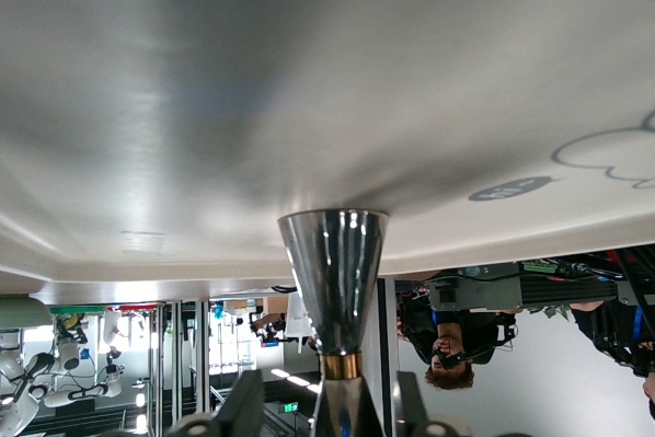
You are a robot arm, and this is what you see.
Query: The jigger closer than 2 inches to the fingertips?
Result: No.
